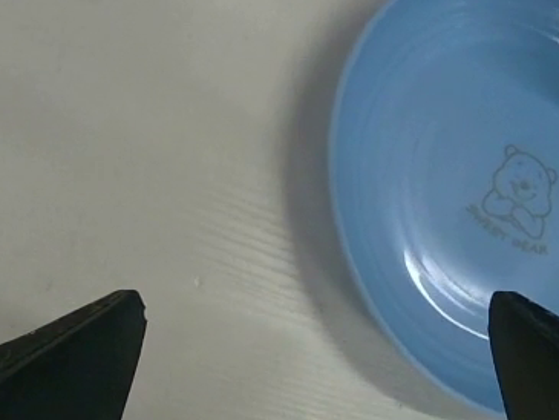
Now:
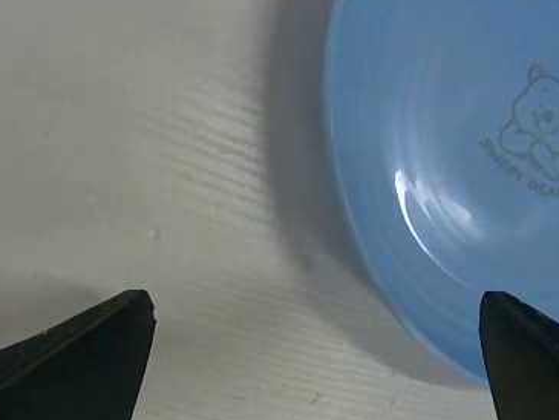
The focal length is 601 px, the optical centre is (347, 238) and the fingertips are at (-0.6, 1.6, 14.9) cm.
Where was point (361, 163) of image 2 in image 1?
[362, 222]
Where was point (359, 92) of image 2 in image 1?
[360, 167]
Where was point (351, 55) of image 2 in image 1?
[352, 138]
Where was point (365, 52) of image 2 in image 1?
[364, 136]
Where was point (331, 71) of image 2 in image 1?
[334, 149]
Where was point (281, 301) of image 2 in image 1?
[299, 339]
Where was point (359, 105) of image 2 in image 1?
[360, 177]
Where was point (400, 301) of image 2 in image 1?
[402, 338]
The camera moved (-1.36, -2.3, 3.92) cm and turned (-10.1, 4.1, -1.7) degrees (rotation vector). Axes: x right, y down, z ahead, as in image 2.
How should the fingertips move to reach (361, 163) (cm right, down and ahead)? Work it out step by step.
In image 1: (362, 222)
Lens distortion: small
Without the rotation = (362, 222) rotated by (10.1, -4.1, 1.7) degrees = (321, 114)
Disparity in y = 114 - 163 = -49 px
Pixels from centre = 114 - 238 = -124 px
Depth = (focal length × move down - pixels from centre × move ahead) / disparity = (601 × (-2.3) - (-124) × 3.92) / (-49) = (-1382.3 - (-486.08)) / (-49) = -896.22 / (-49) = 18.3 cm
Right of the camera = (x - centre x) × depth / focal length = (361 - 347) × 18.3 / 601 = 0.4 cm
Down from the camera = (y - centre y) × depth / focal length = (163 - 238) × 18.3 / 601 = -2.3 cm
From the fingertips = (right, down, depth) - fingertips = (0.4, -2.3, 18.3) - (-0.6, 1.6, 14.9) = (1.0, -3.9, 3.4) cm
Between the fingers? no
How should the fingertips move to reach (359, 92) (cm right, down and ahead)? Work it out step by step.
In image 1: (360, 167)
Lens distortion: small
Without the rotation = (360, 167) rotated by (10.1, -4.1, 1.7) degrees = (320, 56)
Disparity in x = 320 - 359 = -39 px
Pixels from centre = 320 - 347 = -27 px
Depth = (focal length × move right - pixels from centre × move ahead) / disparity = (601 × (-1.36) - (-27) × 3.92) / (-39) = (-817.36 - (-105.84)) / (-39) = -711.52 / (-39) = 18.2 cm
Right of the camera = (x - centre x) × depth / focal length = (359 - 347) × 18.2 / 601 = 0.4 cm
Down from the camera = (y - centre y) × depth / focal length = (92 - 238) × 18.2 / 601 = -4.4 cm
From the fingertips = (right, down, depth) - fingertips = (0.4, -4.4, 18.2) - (-0.6, 1.6, 14.9) = (1.0, -6.0, 3.3) cm
Between the fingers? no
